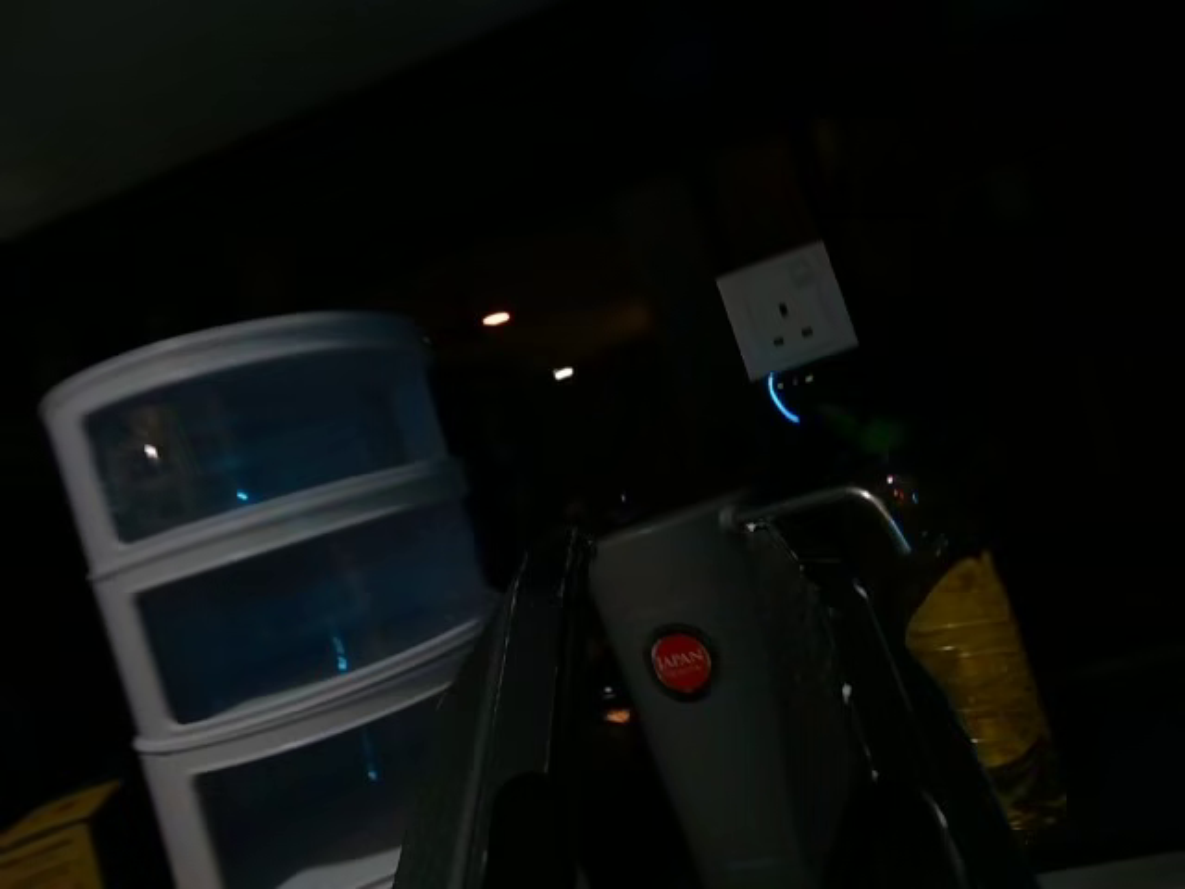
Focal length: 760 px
Not the length, the width: how wide is the red badge?
Answer: roughly 3.9 centimeters
Tell me how far into the scene the red badge sits, measured from the camera.
Answer: roughly 44.3 centimeters
